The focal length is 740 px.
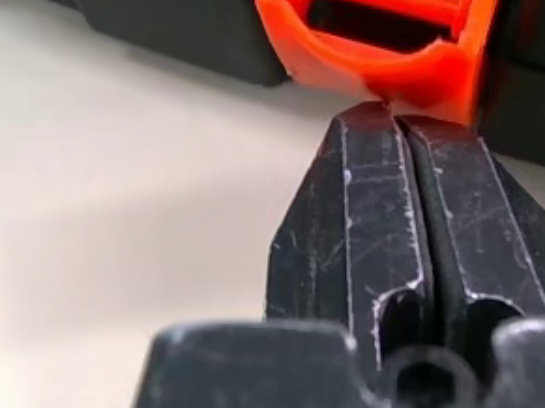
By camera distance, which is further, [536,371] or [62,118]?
[62,118]

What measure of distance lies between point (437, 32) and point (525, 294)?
0.124ft

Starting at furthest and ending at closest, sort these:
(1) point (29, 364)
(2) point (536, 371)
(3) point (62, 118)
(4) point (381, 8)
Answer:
(3) point (62, 118)
(1) point (29, 364)
(4) point (381, 8)
(2) point (536, 371)

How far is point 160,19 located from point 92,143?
2.5cm

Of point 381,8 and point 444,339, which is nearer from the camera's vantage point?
point 444,339

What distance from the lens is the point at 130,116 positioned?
0.14m

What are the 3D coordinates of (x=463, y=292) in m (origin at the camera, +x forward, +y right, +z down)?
(0.062, 0.016, 0.007)

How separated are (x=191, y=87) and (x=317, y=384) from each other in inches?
3.75

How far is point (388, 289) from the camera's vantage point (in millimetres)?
61

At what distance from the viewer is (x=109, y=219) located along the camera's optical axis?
12.6 cm

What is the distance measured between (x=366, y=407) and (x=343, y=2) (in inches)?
2.12

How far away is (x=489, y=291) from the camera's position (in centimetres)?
6.1

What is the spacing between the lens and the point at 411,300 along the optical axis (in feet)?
0.20

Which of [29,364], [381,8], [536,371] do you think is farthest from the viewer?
[29,364]

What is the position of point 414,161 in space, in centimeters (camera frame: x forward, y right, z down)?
(8.5, 1.6, -0.5)

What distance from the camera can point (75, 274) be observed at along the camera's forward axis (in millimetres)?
122

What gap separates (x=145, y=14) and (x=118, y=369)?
0.190 feet

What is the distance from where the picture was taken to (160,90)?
13.9 cm

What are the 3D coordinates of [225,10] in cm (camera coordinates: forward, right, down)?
(11.4, -0.7, -3.0)

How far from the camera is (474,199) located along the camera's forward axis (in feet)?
0.24

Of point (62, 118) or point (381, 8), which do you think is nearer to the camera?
point (381, 8)

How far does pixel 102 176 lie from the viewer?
13.1 centimetres

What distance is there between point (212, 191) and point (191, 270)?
0.01 metres
